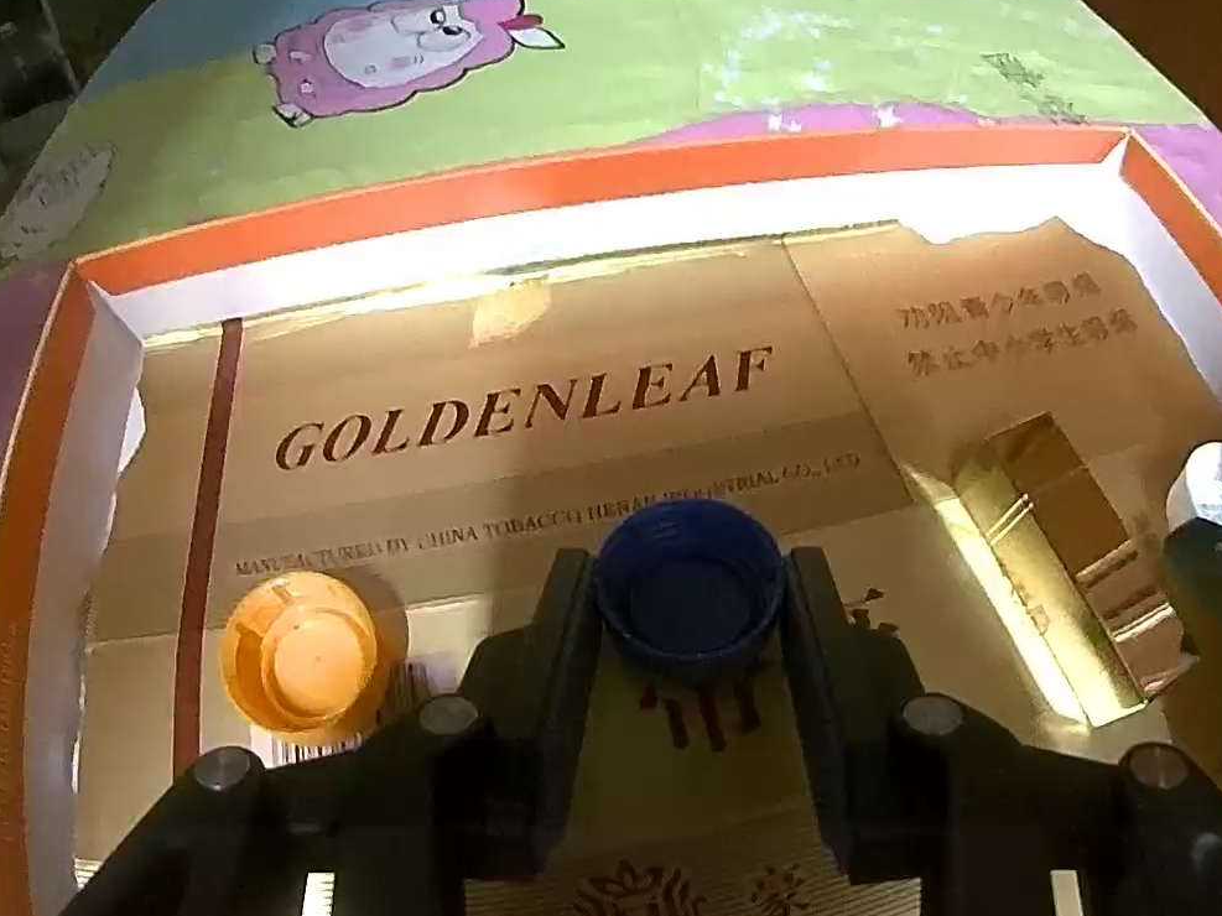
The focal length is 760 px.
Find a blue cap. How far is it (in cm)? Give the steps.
Location: (685, 578)
Opposite edges: (689, 499), (689, 680)
Span in pixels = 680 - 499 = 181 px
Actual span ≈ 3.0 cm
Depth = focal length · actual span / span in pixels = 760 · 3.0 / 181 = 12.6 cm
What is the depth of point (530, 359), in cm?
16.9
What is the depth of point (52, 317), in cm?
13.0
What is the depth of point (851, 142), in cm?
18.3
